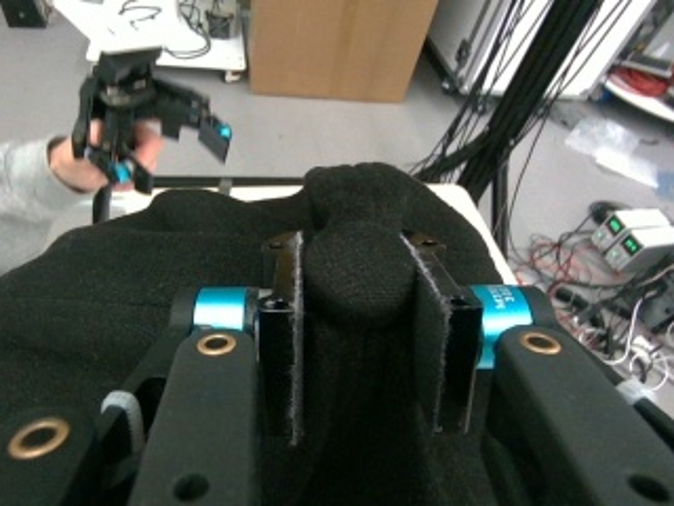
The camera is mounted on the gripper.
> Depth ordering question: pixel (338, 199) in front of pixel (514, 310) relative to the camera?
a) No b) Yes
a)
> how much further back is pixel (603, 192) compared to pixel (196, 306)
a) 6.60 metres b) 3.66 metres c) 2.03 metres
c)
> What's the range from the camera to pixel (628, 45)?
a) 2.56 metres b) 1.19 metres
a)
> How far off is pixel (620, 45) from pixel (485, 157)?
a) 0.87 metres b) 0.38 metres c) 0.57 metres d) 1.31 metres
d)
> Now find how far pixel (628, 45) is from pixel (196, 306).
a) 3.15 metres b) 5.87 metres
a)
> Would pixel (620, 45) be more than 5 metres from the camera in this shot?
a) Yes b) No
b)
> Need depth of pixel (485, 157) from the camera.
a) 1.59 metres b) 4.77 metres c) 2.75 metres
a)
